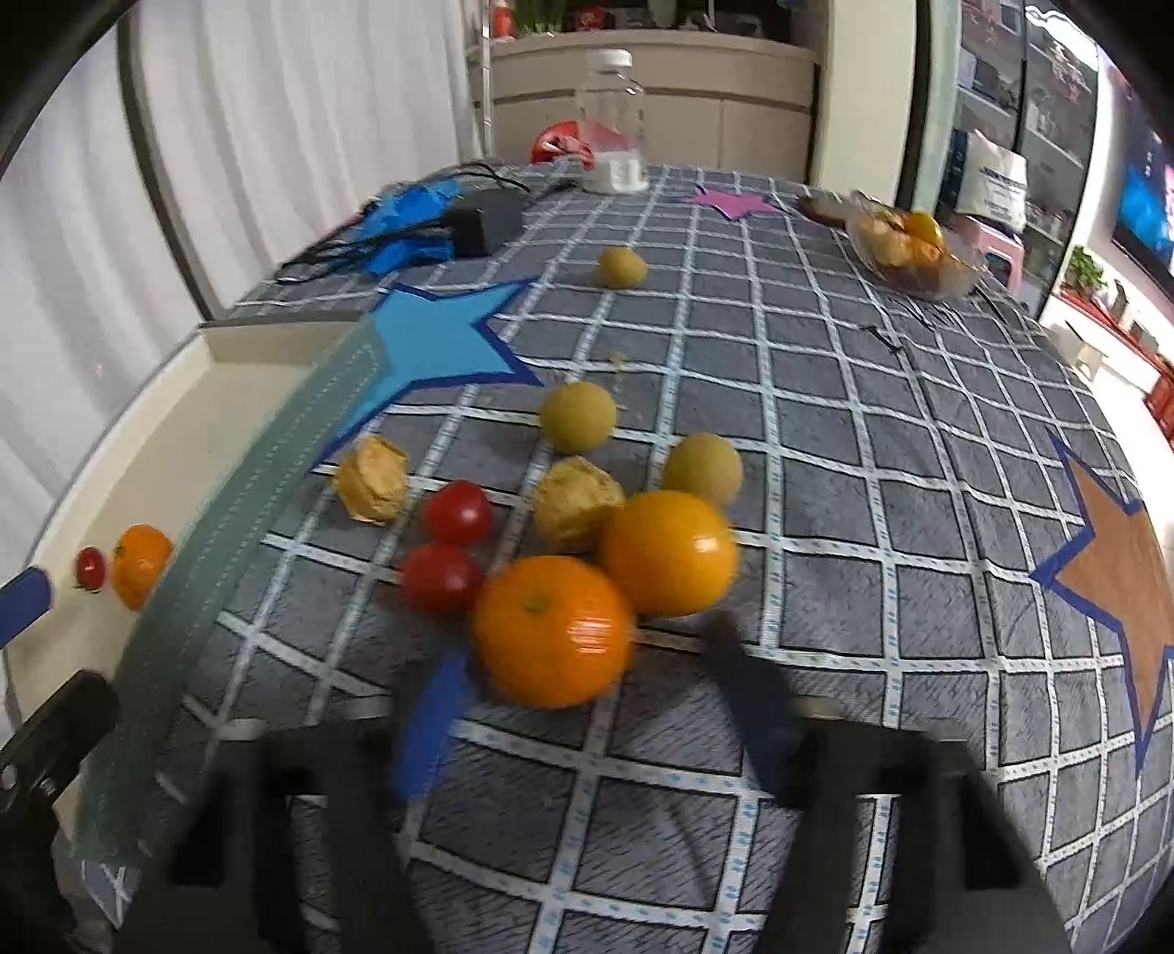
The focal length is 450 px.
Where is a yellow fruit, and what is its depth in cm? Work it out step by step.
Position in the image: (703, 465)
Edge pixels: (669, 454), (741, 479)
Size in the image = √((741 - 669)² + (479 - 454)²) = 76 px
Physical size ≈ 2.4 cm
Depth = focal length × physical size / size in the image = 450 × 2.4 / 76 = 14.2 cm
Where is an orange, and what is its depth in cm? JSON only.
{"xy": [552, 624], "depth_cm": 9.8}
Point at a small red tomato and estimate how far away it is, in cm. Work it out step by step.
Position in the image: (458, 514)
Edge pixels: (428, 529), (487, 500)
Size in the image = √((487 - 428)² + (529 - 500)²) = 66 px
Physical size ≈ 2.1 cm
Depth = focal length × physical size / size in the image = 450 × 2.1 / 66 = 14.3 cm
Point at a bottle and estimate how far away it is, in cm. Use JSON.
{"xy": [605, 127], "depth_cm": 32.5}
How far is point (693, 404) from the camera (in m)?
0.18
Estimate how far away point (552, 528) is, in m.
0.13
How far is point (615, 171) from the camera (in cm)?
36.1
